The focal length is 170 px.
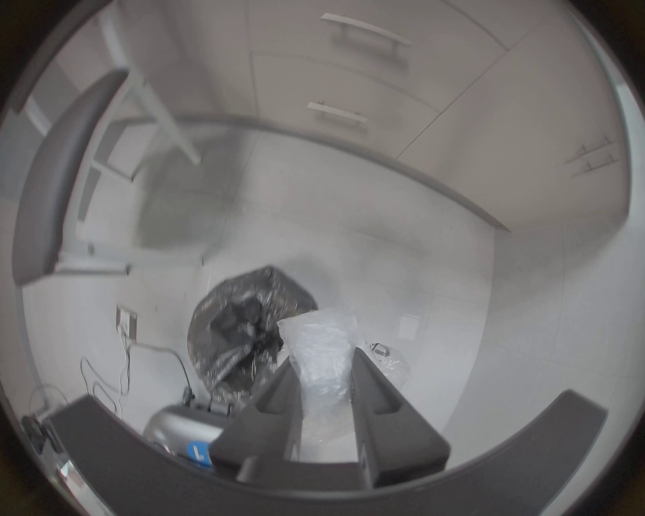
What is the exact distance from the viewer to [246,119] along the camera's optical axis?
49.6 cm

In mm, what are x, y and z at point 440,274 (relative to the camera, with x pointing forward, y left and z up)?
(633, -482, -71)

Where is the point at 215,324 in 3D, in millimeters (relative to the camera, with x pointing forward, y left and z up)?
(240, 173, -107)

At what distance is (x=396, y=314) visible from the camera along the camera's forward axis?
1.913 feet

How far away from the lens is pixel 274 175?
1.759ft

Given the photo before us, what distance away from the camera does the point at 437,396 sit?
60.4 cm

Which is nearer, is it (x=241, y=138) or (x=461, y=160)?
(x=461, y=160)

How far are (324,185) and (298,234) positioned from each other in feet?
0.63

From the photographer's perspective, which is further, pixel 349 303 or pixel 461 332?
pixel 461 332

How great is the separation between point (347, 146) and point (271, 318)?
2.041 ft

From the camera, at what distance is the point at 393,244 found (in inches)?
23.55

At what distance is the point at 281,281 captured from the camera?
0.29 meters

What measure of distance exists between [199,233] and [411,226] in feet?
2.44

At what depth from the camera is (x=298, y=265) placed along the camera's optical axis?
53.0cm

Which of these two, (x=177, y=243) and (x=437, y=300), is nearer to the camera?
(x=177, y=243)

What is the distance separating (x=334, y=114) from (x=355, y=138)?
10.2 centimetres

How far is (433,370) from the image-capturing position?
1.978 ft

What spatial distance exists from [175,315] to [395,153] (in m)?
0.87

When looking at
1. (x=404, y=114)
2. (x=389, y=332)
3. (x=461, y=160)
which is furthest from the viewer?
(x=389, y=332)

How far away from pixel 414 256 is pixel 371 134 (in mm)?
447

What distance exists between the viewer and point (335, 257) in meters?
0.55

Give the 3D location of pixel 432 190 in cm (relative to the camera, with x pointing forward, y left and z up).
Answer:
(65.9, -48.1, 29.6)

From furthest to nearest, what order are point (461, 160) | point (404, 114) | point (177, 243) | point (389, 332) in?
point (389, 332) → point (177, 243) → point (461, 160) → point (404, 114)
